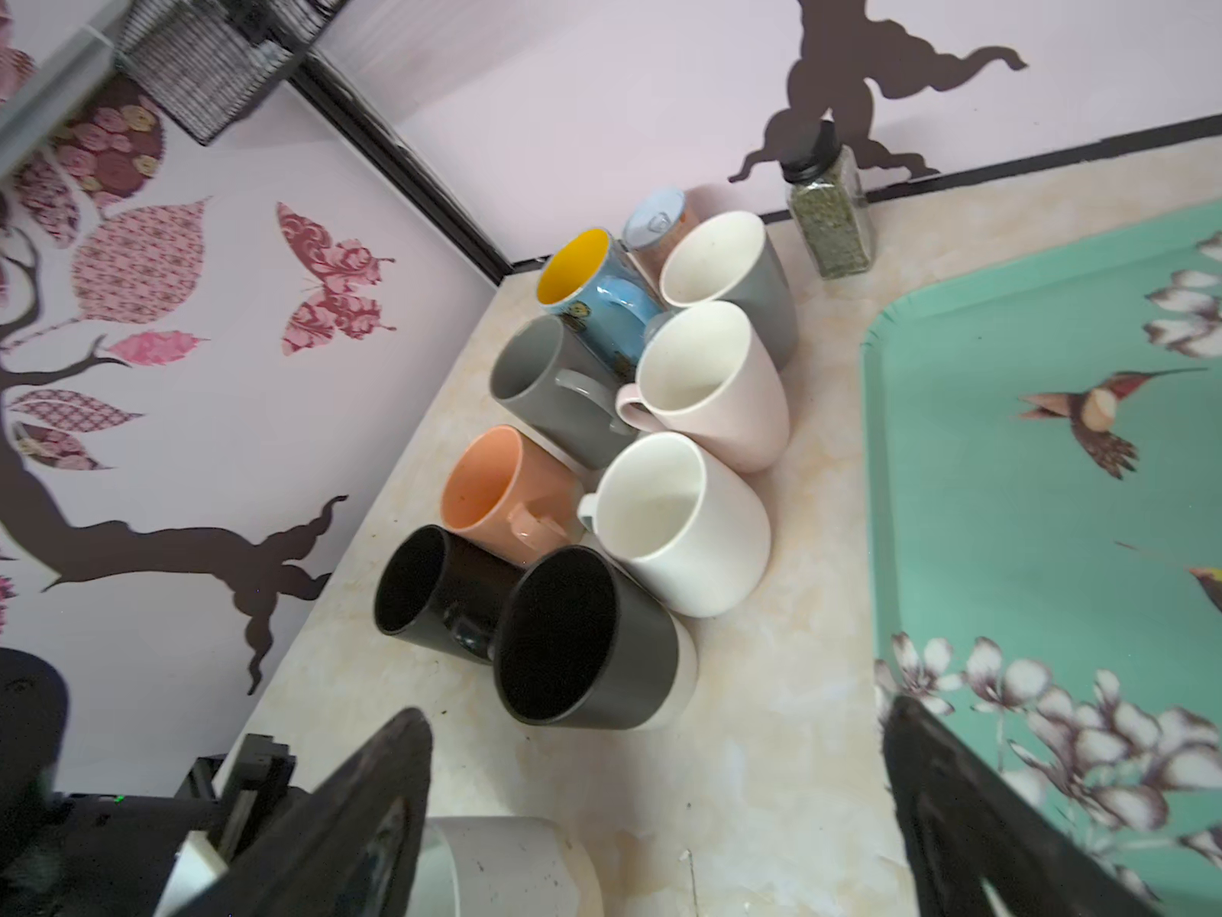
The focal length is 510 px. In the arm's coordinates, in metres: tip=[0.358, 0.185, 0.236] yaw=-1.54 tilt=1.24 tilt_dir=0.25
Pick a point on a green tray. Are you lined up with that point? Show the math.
Green tray: pixel (1136, 682)
Going straight down, the gripper lands at: (901, 829)
Offset right in the picture ≈ 0.109 m
Offset up in the picture ≈ 0.041 m
Picture right, in the arm's axes = (cos(yaw), sin(yaw)) = (cos(-1.54), sin(-1.54)) = (0.031, -1.000)
Picture up, in the arm's axes = (-sin(yaw), cos(yaw)) = (1.000, 0.031)
Move = offset right × picture right + offset up × picture up = 0.109 × (0.031, -1.000) + 0.041 × (1.000, 0.031) = (0.044, -0.108) m
Goal = tip + move = (0.358, 0.185) + (0.044, -0.108) = (0.402, 0.077) m
Length of the move = √(0.044² + (-0.108)²) = 0.117 m
Lined up (within 0.02 m)? 0.117 ≥ 0.02, so no
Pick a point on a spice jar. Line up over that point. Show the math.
Spice jar: pixel (825, 202)
Going straight down, the gripper lands at: (901, 829)
Offset right in the picture ≈ 0.069 m (measured parallel to the ground, though from here the point appears left of the landing spot)
Offset up in the picture ≈ 0.331 m
Picture right, in the arm's axes = (cos(yaw), sin(yaw)) = (cos(-1.54), sin(-1.54)) = (0.031, -1.000)
Picture up, in the arm's axes = (-sin(yaw), cos(yaw)) = (1.000, 0.031)
Move = offset right × picture right + offset up × picture up = 0.069 × (0.031, -1.000) + 0.331 × (1.000, 0.031) = (0.333, -0.059) m
Goal = tip + move = (0.358, 0.185) + (0.333, -0.059) = (0.691, 0.126) m
Length of the move = √(0.333² + (-0.059)²) = 0.338 m
Lined up before moving (within 0.02 m)? 0.338 ≥ 0.02, so no
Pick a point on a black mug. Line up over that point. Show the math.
Black mug: pixel (444, 587)
Going straight down, the gripper lands at: (901, 829)
Offset right in the picture ≈ -0.250 m
Offset up in the picture ≈ 0.139 m
Picture right, in the arm's axes = (cos(yaw), sin(yaw)) = (cos(-1.54), sin(-1.54)) = (0.031, -1.000)
Picture up, in the arm's axes = (-sin(yaw), cos(yaw)) = (1.000, 0.031)
Move = offset right × picture right + offset up × picture up = -0.250 × (0.031, -1.000) + 0.139 × (1.000, 0.031) = (0.131, 0.254) m
Goal = tip + move = (0.358, 0.185) + (0.131, 0.254) = (0.489, 0.439) m
Length of the move = √(0.131² + 0.254²) = 0.286 m
Lined up before moving (within 0.02 m)? 0.286 ≥ 0.02, so no
